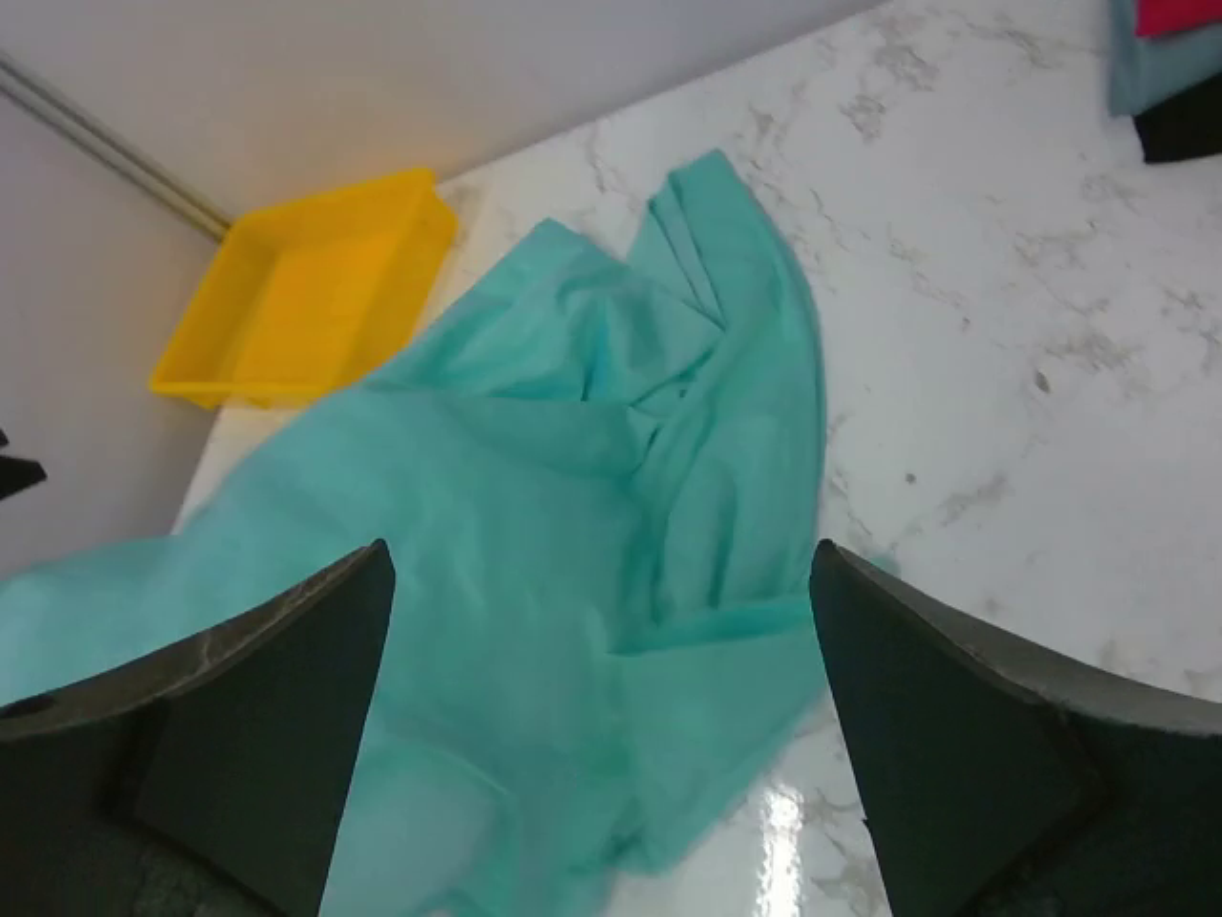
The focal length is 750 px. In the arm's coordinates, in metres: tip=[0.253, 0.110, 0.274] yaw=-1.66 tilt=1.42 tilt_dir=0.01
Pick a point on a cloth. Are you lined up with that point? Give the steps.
Cloth: pixel (583, 467)
Going straight down, the gripper lands at: (906, 749)
Gap right in the image ~ -0.149 m
Gap up in the image ~ 0.173 m
Image right, in the arm's axes = (cos(yaw), sin(yaw)) = (cos(-1.66), sin(-1.66)) = (-0.089, -0.996)
Image up, in the arm's axes = (-sin(yaw), cos(yaw)) = (0.996, -0.089)
Move = gap right * image right + gap up * image up = -0.149 * (-0.089, -0.996) + 0.173 * (0.996, -0.089) = (0.186, 0.133) m
Target = tip + move = (0.253, 0.110) + (0.186, 0.133) = (0.439, 0.243) m
Length of the move = sqrt(0.186**2 + 0.133**2) = 0.229 m
Lined up (within 0.02 m)? 0.229 >= 0.02, so no
